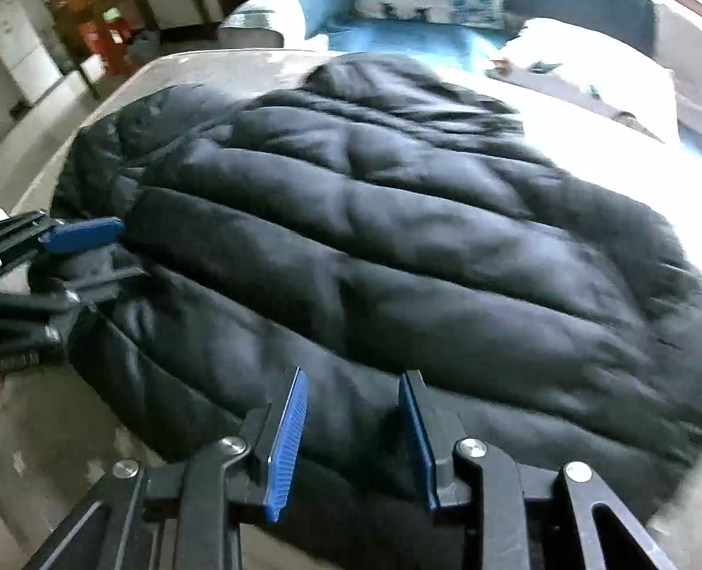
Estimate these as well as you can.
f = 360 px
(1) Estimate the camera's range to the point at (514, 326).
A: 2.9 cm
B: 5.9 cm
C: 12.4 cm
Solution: C
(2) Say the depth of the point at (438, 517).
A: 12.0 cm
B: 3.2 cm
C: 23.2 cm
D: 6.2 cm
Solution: D
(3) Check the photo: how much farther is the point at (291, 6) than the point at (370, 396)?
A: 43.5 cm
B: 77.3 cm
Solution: B
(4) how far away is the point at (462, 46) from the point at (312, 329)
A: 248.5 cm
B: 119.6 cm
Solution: B
